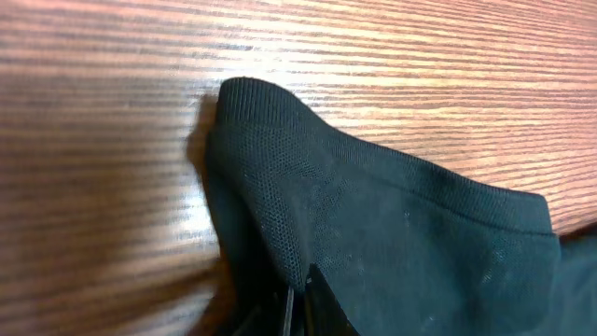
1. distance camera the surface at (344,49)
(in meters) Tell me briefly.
Close to 0.12 metres.
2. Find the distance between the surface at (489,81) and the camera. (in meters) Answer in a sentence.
I'd estimate 0.16 metres.
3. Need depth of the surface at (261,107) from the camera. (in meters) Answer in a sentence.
That's 0.10 metres.
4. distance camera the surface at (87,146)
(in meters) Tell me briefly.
Looks like 0.09 metres.
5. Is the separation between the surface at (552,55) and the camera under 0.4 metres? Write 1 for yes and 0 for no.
1
